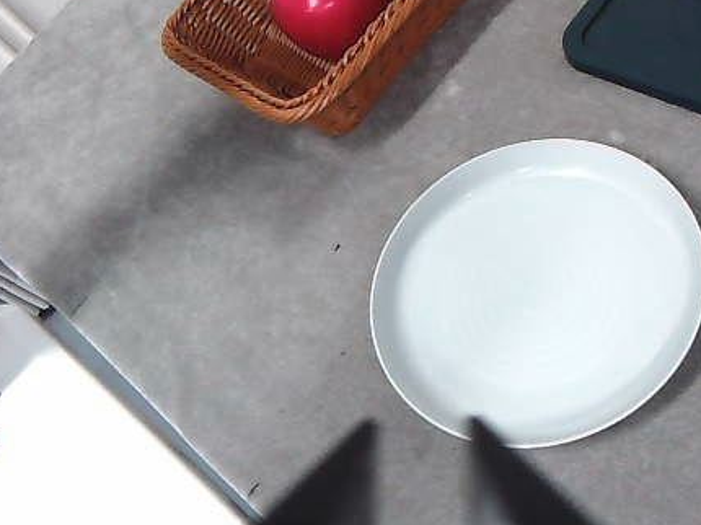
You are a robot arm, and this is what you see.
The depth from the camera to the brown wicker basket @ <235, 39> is 60.9 cm.
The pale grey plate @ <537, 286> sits 40.5 cm from the camera.
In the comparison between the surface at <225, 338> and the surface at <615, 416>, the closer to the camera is the surface at <615, 416>.
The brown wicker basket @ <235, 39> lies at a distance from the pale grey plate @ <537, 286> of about 34.3 cm.
